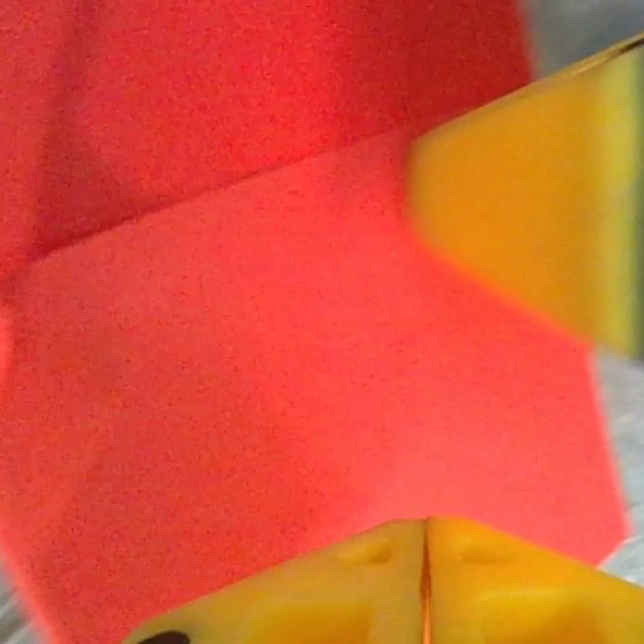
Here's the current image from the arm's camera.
Question: How far is the paper at (275, 376) from the end of the gripper fingers?
Answer: ~0.031 m

